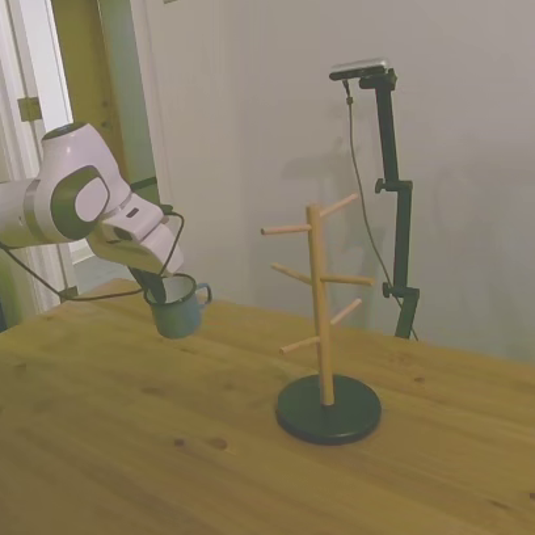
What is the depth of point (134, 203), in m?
0.786
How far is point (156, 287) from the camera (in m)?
0.881
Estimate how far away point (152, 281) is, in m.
0.868
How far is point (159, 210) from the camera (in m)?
0.772
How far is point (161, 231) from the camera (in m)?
0.772
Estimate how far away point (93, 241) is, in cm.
88.3
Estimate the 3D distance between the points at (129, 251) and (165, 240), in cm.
8.1
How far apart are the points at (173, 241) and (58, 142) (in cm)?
22.2
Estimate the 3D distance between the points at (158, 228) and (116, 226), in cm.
6.2
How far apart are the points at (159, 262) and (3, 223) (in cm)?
23.0
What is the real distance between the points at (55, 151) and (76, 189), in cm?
7.0
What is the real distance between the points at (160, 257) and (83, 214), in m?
0.142
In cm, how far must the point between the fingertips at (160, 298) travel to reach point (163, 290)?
2.1
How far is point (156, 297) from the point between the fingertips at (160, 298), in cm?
2.3
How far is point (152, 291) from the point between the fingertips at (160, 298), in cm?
3.2
